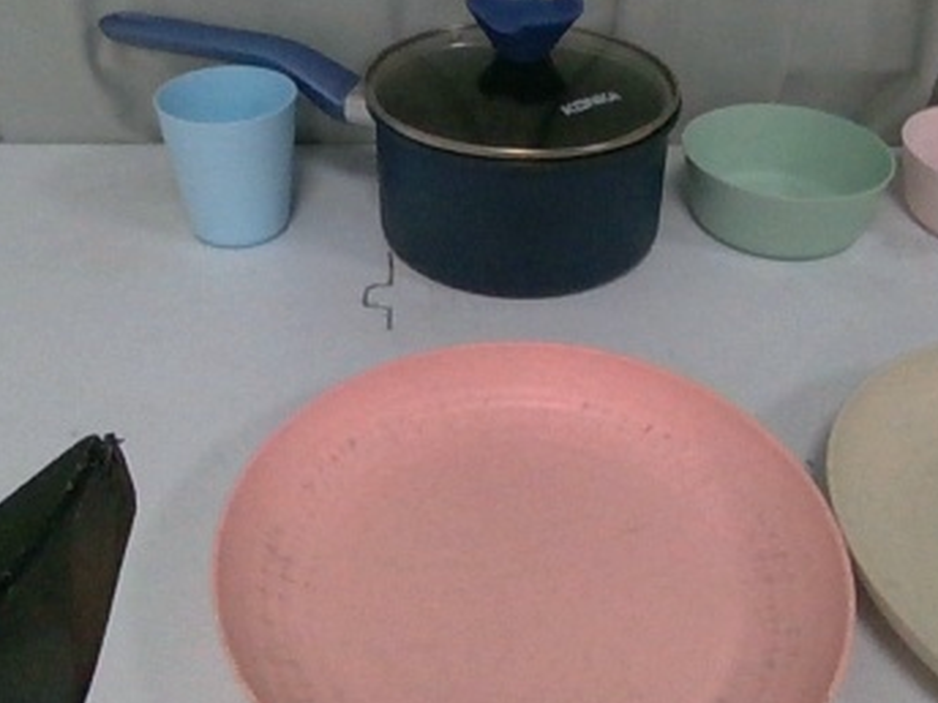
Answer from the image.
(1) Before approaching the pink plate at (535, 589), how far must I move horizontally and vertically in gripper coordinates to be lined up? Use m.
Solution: The gripper should go 0.023 m to the right and 0.256 m down.
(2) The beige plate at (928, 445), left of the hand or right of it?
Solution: Right, no doubt.
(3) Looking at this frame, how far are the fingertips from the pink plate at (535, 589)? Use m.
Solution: Close to 0.329 m.
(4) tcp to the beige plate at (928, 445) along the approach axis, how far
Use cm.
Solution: It's 27.7 cm.
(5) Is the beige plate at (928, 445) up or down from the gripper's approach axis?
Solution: You'd move down.
